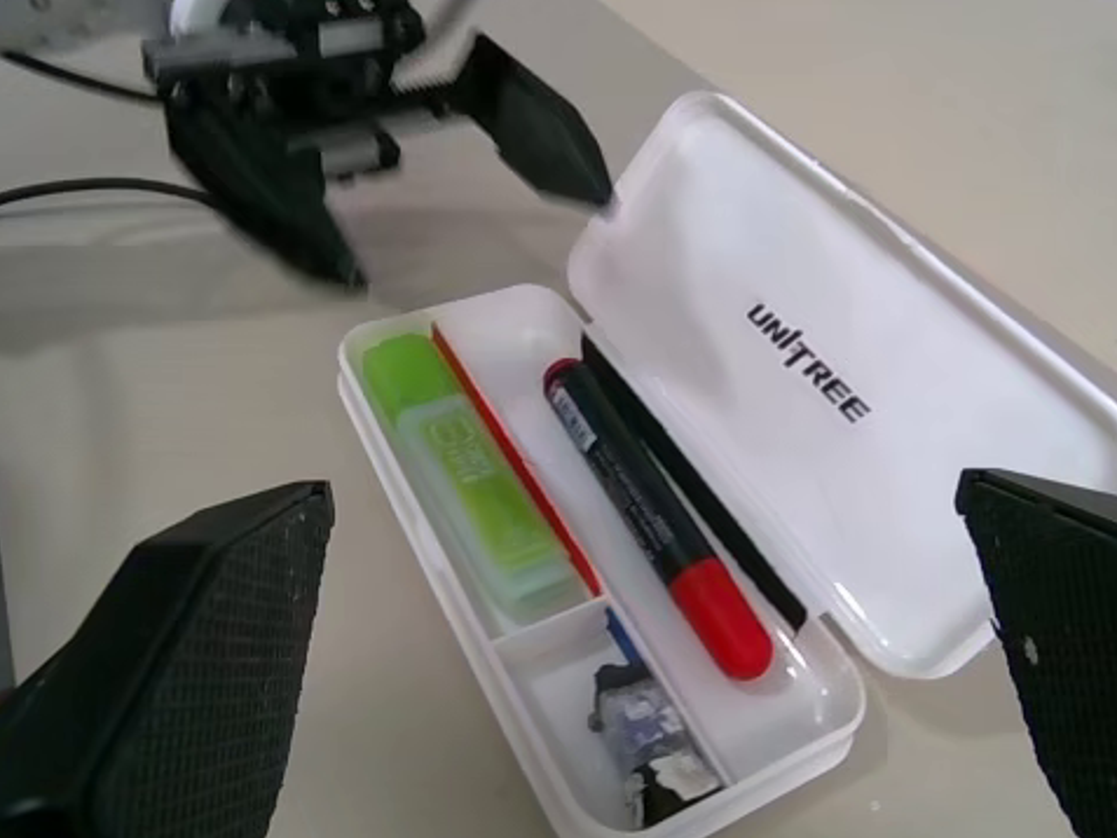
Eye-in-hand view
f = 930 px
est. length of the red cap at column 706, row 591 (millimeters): 35
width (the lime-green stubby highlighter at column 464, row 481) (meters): 0.028
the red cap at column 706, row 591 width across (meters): 0.016
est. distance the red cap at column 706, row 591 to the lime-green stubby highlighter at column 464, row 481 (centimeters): 8.1
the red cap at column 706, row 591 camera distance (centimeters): 25.8
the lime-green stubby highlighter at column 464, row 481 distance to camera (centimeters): 28.5
